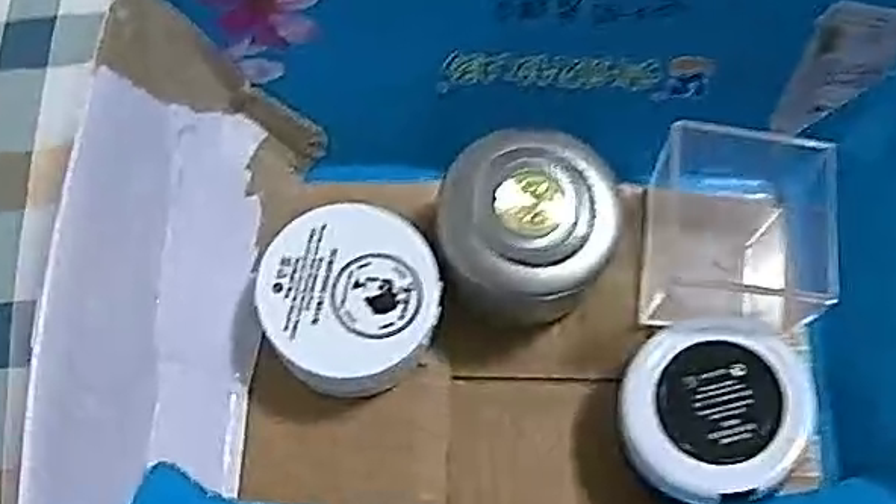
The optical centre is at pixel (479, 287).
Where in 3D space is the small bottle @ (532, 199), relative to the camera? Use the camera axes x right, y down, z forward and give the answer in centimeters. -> (1.4, -3.7, 33.0)
